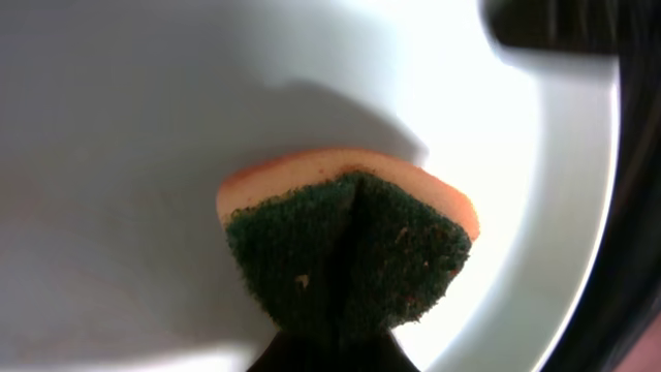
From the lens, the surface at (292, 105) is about 8 cm away.
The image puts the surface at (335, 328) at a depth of 7 cm.
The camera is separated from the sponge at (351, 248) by 8 cm.
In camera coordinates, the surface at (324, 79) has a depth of 8 cm.
